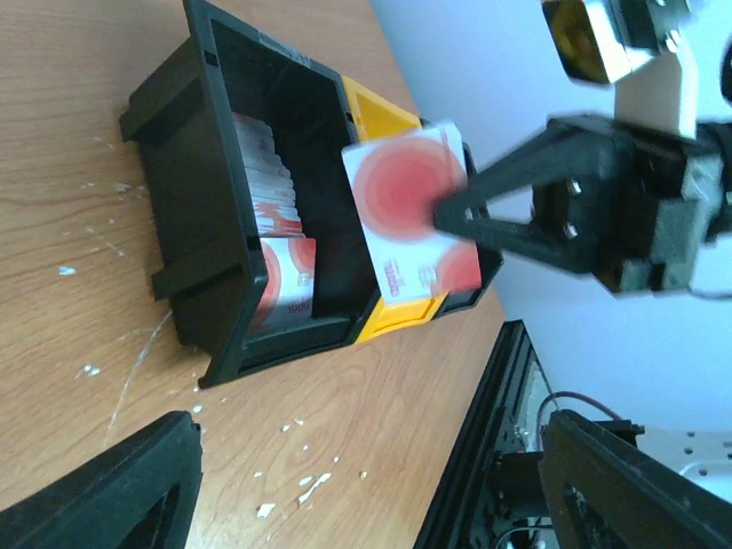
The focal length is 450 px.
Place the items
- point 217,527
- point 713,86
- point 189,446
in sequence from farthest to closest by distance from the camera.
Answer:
point 713,86
point 217,527
point 189,446

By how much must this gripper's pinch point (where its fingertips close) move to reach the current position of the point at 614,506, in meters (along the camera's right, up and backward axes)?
(0.039, -0.002, 0.024)

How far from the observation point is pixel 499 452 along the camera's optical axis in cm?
48.6

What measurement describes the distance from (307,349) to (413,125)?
229 mm

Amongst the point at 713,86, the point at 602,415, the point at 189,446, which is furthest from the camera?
the point at 602,415

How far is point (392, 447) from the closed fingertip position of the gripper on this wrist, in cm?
28.6

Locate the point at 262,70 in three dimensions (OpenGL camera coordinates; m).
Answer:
(-0.059, 0.122, -0.263)

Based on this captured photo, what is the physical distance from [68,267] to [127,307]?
3.2 centimetres

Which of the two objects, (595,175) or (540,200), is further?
(540,200)

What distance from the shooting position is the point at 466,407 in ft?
1.601

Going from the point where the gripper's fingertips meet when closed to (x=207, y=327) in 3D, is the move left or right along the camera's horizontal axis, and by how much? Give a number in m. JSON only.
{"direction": "left", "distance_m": 0.076}

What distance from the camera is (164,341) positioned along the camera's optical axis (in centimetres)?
23.0

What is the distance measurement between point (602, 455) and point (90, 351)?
0.206 meters

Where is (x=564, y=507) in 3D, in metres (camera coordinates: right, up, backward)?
(0.040, -0.046, -0.088)

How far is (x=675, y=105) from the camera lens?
0.181m

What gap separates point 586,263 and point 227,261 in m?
0.166

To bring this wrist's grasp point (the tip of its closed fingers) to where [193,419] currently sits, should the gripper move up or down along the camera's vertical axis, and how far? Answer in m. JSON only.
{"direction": "down", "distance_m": 0.039}

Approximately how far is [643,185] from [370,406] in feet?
0.802

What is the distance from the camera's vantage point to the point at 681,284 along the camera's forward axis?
0.616ft

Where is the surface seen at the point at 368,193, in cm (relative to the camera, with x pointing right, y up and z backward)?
(0.3, 4.0, -21.9)

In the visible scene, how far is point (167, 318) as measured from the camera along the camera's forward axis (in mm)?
235

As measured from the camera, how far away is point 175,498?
0.090 metres

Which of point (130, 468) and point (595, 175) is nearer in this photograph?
point (130, 468)

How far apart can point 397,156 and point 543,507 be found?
391 mm

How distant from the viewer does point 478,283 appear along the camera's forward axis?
9.44 inches

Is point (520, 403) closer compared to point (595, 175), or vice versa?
point (595, 175)

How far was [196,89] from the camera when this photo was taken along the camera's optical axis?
8.17 inches
